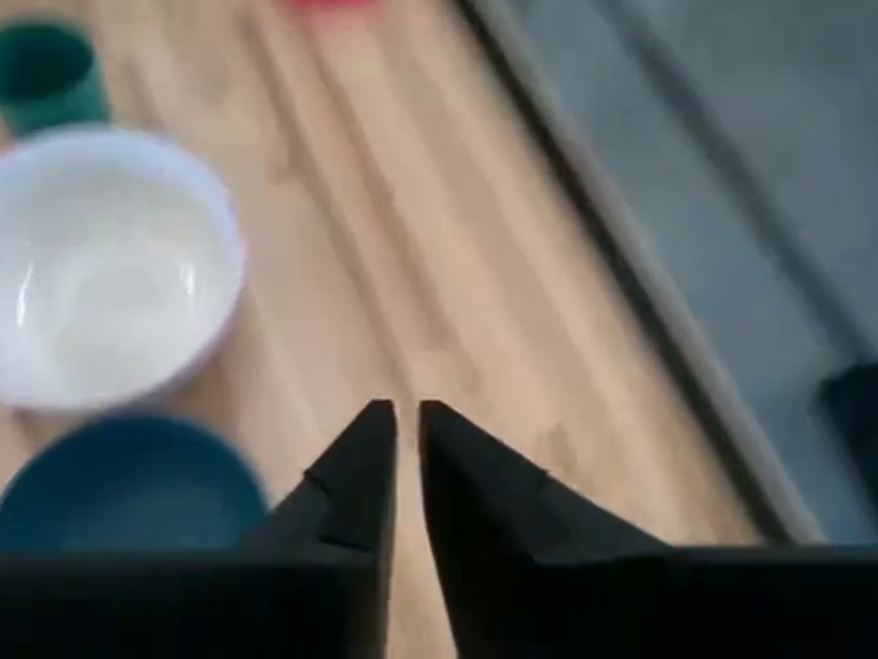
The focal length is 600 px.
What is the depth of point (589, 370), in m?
0.448
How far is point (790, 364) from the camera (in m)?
1.406
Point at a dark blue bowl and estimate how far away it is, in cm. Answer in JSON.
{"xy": [141, 484], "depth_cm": 35.9}
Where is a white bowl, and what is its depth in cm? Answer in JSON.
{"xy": [83, 251], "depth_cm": 41.3}
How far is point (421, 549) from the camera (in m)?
0.389
